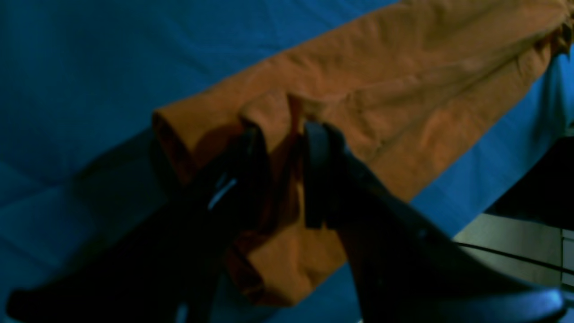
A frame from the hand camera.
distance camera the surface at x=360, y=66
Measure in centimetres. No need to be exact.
17 cm.

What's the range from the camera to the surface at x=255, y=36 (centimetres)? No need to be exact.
15 cm.

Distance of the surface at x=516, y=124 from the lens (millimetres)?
269 mm.

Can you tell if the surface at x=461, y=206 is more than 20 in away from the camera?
No.

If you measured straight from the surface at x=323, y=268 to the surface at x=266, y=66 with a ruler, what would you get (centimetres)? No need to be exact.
13 cm.

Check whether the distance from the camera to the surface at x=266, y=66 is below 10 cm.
No.

